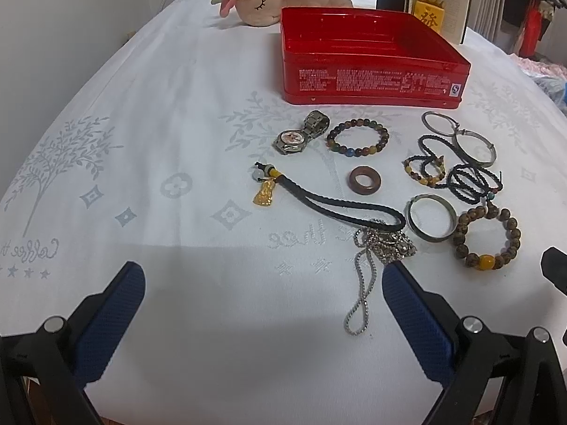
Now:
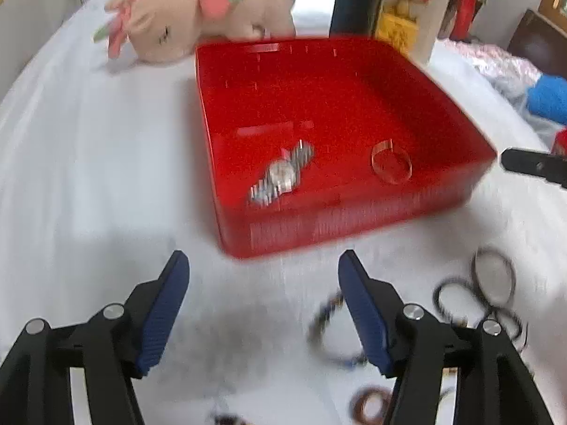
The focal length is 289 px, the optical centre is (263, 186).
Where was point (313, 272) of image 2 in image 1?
[337, 111]
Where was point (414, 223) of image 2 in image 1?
[411, 104]
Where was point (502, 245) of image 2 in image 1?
[486, 135]
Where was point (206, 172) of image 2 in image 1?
[281, 70]
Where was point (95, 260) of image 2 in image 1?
[204, 101]
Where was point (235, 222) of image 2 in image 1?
[291, 63]
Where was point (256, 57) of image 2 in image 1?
[320, 18]
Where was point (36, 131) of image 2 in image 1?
[162, 53]
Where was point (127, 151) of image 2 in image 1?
[232, 60]
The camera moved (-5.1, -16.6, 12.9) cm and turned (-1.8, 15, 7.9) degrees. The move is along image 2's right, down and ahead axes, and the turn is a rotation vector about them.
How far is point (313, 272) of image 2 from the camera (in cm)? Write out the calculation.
In image 1: (337, 111)
Lens distortion: small
Corrected for the turn = (337, 111) rotated by (1.8, -15, -7.9) degrees = (249, 99)
Shift in y = 99 − 272 = -173 px
Pixels from centre = 99 − 186 = -87 px
Depth = (focal length × move down − pixels from centre × move ahead) / shift = (289 × (-16.6) − (-87) × 12.9) / (-173) = (-4797.4 − (-1122.3)) / (-173) = -3675.1 / (-173) = 21.2 cm
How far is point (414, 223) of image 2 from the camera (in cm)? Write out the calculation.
In image 1: (411, 104)
Lens distortion: too large to triangulate
Depth ≈ 23.1 cm
